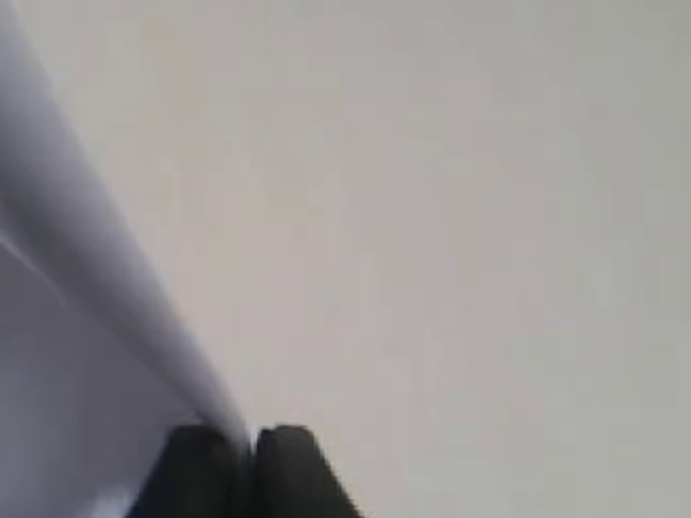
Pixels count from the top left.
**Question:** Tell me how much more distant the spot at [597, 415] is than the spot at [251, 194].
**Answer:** The spot at [597, 415] is farther from the camera than the spot at [251, 194] by 7.4 cm.

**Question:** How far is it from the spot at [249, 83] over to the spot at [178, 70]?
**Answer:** A straight line from the spot at [249, 83] to the spot at [178, 70] would be 3.1 cm long.

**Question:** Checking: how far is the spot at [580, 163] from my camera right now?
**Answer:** Along the camera's viewing axis, the spot at [580, 163] is 49.2 cm out.

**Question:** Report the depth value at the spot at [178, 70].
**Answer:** The z-distance from the camera to the spot at [178, 70] is 40.1 cm.

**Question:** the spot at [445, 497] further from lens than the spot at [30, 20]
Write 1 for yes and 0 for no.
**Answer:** 1

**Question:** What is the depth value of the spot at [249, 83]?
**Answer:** From the viewpoint of this photo, the spot at [249, 83] is 41.6 cm away.

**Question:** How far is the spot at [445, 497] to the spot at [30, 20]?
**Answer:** The straight-line distance between the spot at [445, 497] and the spot at [30, 20] is 25.9 cm.

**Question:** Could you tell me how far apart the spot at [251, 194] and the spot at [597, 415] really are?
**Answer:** The spot at [251, 194] and the spot at [597, 415] sit about 19.3 cm from each other.

